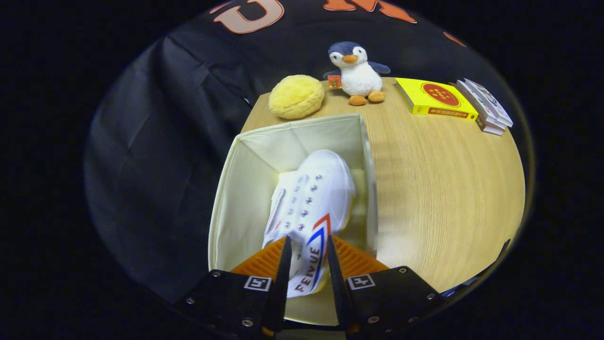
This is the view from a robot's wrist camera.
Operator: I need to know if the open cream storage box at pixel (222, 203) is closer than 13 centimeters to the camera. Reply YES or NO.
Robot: NO
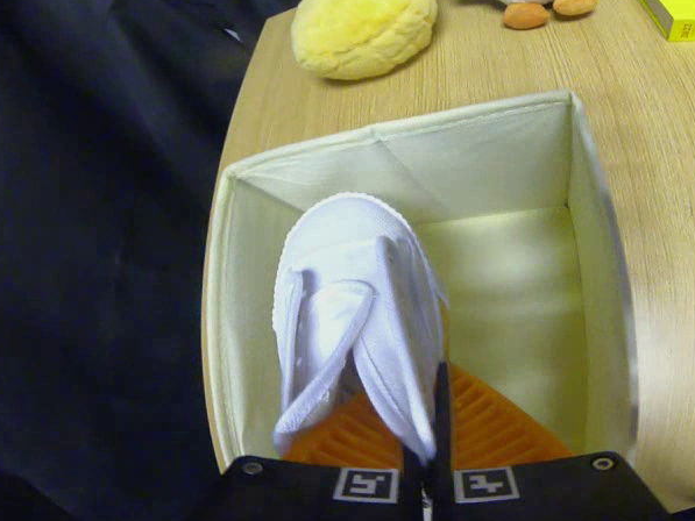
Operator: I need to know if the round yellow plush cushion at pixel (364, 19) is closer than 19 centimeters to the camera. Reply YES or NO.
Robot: NO
